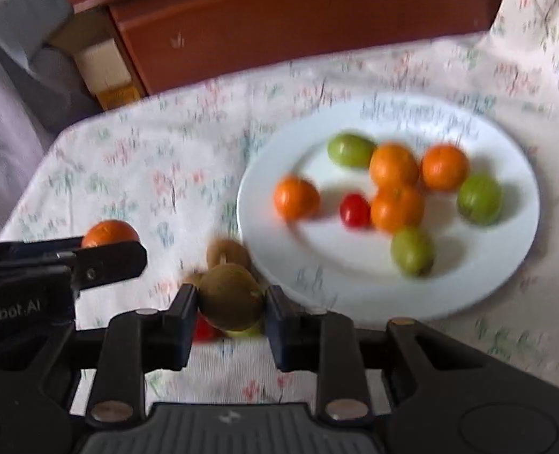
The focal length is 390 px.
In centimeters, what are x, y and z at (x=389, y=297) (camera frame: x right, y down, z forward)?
(5.8, 3.7, 20.1)

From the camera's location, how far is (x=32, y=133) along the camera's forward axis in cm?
49.9

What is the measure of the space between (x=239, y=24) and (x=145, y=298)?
0.901ft

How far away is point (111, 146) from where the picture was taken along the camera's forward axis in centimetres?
39.4

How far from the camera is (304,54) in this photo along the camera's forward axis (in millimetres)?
383

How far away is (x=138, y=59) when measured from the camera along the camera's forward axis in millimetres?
384

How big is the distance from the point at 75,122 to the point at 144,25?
0.29 m

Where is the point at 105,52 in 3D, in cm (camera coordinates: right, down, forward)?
(-24.7, -25.2, 49.7)

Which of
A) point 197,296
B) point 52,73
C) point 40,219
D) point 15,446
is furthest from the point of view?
point 52,73

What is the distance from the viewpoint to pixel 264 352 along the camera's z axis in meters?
0.21

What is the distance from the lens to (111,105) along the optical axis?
1.867ft

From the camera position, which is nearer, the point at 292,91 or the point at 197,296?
the point at 197,296

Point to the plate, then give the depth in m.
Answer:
[518,183], 0.227 m

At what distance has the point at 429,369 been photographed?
0.07 metres

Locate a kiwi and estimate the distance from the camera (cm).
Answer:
(232,296), 13.6 cm

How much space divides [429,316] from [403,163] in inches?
3.87

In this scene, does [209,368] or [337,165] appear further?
[337,165]

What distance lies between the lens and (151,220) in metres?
0.30

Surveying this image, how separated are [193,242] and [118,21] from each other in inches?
10.18
